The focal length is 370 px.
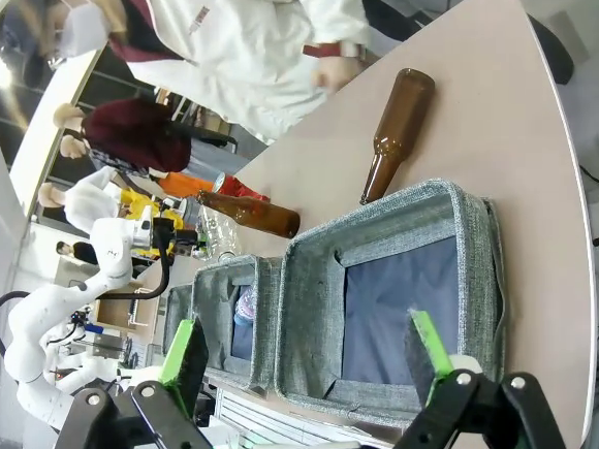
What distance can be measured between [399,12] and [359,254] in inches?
36.72

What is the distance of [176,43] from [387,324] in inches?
26.74

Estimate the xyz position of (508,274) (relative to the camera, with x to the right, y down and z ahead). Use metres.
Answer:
(0.206, 0.048, 0.326)

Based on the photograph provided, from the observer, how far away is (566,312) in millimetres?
263

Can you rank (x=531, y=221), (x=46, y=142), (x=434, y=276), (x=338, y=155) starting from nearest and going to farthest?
(x=531, y=221)
(x=434, y=276)
(x=338, y=155)
(x=46, y=142)

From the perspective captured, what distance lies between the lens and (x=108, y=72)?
16.826 ft

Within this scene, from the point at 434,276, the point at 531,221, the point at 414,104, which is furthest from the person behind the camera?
the point at 414,104

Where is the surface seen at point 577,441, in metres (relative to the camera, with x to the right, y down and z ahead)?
(0.236, 0.182, 0.210)

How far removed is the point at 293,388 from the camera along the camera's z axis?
47.0cm

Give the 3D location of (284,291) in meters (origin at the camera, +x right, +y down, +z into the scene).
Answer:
(-0.021, 0.093, 0.510)

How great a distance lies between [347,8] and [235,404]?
3.455 ft

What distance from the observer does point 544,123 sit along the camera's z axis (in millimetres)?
322

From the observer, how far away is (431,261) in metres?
0.41

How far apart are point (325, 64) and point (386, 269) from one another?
0.45 meters

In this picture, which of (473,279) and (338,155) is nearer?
(473,279)

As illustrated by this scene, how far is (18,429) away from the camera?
346.7cm

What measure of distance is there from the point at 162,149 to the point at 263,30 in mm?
1614

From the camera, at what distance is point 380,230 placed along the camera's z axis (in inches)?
18.01

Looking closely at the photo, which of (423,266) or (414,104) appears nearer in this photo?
(423,266)

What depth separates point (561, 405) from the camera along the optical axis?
23.8cm

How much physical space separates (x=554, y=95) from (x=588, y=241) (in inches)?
6.35

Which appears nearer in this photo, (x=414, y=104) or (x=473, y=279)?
(x=473, y=279)

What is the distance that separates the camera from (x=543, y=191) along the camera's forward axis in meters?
0.31
